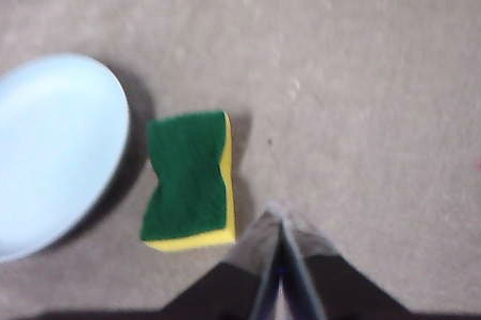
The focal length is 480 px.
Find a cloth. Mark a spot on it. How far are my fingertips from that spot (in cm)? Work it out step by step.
Where the fingertips would meet: pixel (281, 218), depth ≈ 13.4 cm
Cloth: pixel (186, 181), depth ≈ 35.6 cm
Forward = object depth - fingertip depth = 35.6 - 13.4 = 22.2 cm
Right of the fingertips ≈ -7.0 cm
Down from the fingertips ≈ 1.5 cm
Total distance = sqrt(forward^2 + right^2 + down^2) = sqrt(22.2^2 + (-7.0)^2 + 1.5^2) = 23.3 cm
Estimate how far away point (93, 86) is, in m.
0.451
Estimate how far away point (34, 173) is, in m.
0.436
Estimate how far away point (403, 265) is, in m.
0.317
